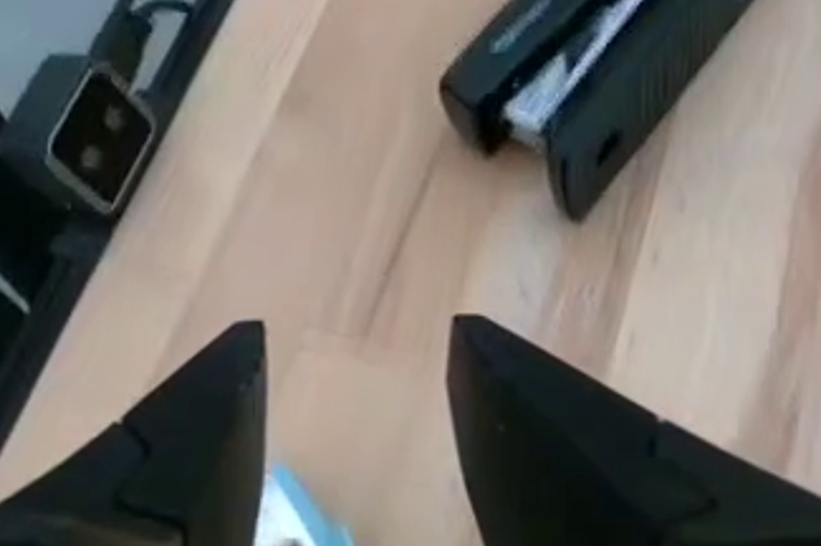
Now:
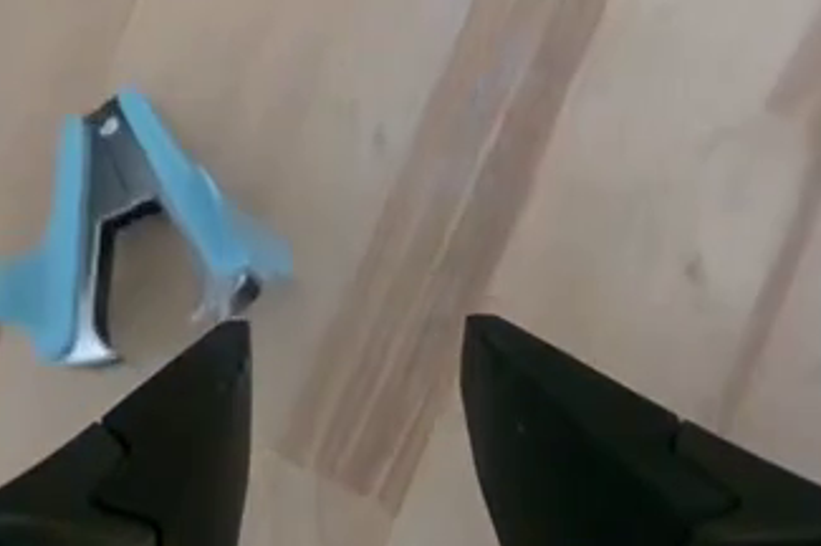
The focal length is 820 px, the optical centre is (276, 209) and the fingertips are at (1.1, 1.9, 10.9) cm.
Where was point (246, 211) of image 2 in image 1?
out of view
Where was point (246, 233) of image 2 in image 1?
out of view
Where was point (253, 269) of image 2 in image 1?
out of view
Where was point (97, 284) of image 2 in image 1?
out of view
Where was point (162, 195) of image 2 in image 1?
[302, 541]
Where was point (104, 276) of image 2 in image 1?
out of view
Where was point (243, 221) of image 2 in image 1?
out of view
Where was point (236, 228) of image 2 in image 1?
out of view
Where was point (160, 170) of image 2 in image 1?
[301, 521]
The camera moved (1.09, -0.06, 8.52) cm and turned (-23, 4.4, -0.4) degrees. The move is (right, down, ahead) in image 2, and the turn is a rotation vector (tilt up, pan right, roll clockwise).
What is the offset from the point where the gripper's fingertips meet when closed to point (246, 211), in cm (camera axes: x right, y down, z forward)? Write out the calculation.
Same point in image 1: out of view, so can't triangulate
Estimated depth ~ 17.1 cm
Right of the camera = (x - centre x) * depth / focal length = (246 - 276) * 17.1 / 820 = -0.6 cm
Down from the camera = (y - centre y) * depth / focal length = (211 - 209) * 17.1 / 820 = 0.0 cm
From the fingertips = (right, down, depth) - fingertips = (-0.6, 0.0, 17.1) - (1.1, 1.9, 10.9) = (-1.7, -1.9, 6.2) cm
Between the fingers? no
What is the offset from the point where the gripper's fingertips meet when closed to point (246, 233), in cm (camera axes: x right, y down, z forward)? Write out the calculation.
Same point in image 1: out of view, so can't triangulate
Estimated depth ~ 16.0 cm
Right of the camera = (x - centre x) * depth / focal length = (246 - 276) * 16.0 / 820 = -0.6 cm
Down from the camera = (y - centre y) * depth / focal length = (233 - 209) * 16.0 / 820 = 0.5 cm
From the fingertips = (right, down, depth) - fingertips = (-0.6, 0.5, 16.0) - (1.1, 1.9, 10.9) = (-1.7, -1.4, 5.1) cm
Between the fingers? no
